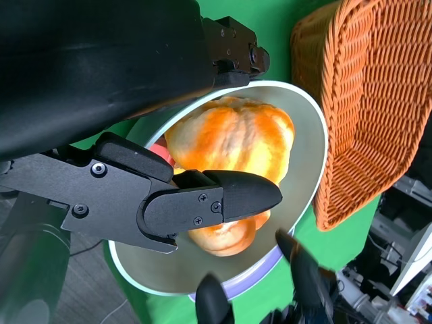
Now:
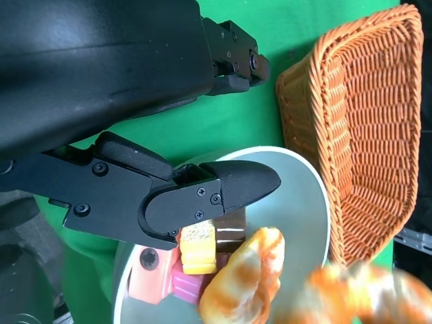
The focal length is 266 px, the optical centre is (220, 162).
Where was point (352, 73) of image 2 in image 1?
[382, 21]
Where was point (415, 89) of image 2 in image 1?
out of view
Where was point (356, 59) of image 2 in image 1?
[390, 5]
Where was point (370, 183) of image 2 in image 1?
[371, 141]
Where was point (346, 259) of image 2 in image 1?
[329, 211]
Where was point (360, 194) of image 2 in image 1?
[359, 149]
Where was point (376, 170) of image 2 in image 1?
[380, 129]
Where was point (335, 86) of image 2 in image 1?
[358, 36]
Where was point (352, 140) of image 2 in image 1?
[363, 95]
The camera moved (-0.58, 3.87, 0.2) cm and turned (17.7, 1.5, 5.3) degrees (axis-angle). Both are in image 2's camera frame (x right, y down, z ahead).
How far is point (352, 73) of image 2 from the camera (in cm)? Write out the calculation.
In image 1: (382, 21)
Lens distortion: small
Without the rotation = (382, 21) rotated by (-17.7, -1.5, -5.3) degrees = (347, 103)
Disparity in y = 103 - 73 = 30 px
Pixels from centre = 103 - 162 = -59 px
Depth = (focal length · move down - pixels from centre · move ahead) / disparity = (266 · 3.87 - (-59) · 0.2) / 30 = (1029.42 - (-11.8)) / 30 = 1041.22 / 30 = 34.7 cm
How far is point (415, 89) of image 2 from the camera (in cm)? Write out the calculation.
In image 1: out of view, so can't triangulate
Estimated depth ≈ 31.7 cm
